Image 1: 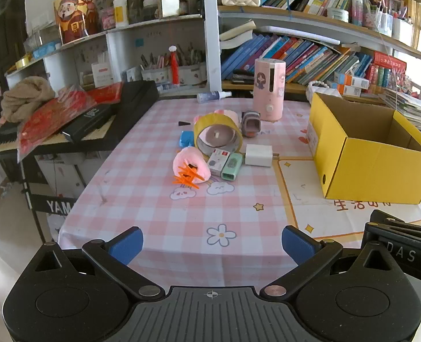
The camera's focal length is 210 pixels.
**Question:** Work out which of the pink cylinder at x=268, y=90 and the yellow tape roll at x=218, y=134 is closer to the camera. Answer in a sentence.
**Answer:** The yellow tape roll is closer to the camera.

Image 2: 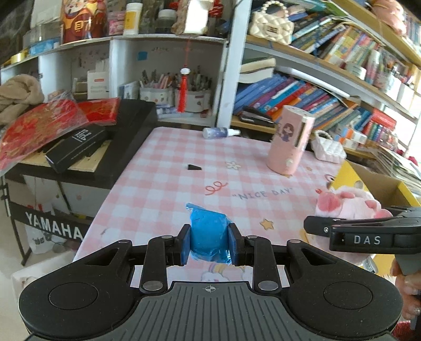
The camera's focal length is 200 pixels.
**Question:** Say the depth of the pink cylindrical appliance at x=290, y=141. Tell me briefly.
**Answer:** Close to 43.3 cm.

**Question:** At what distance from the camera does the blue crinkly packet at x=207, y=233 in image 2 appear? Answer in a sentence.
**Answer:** It's roughly 12.2 cm from the lens.

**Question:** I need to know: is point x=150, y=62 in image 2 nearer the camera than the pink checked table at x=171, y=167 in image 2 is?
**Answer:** No.

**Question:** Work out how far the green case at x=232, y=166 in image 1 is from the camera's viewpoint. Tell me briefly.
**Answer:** Around 37.8 cm.

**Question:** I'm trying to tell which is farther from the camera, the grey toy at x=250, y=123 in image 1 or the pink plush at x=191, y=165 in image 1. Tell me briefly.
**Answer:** The grey toy, I'd say.

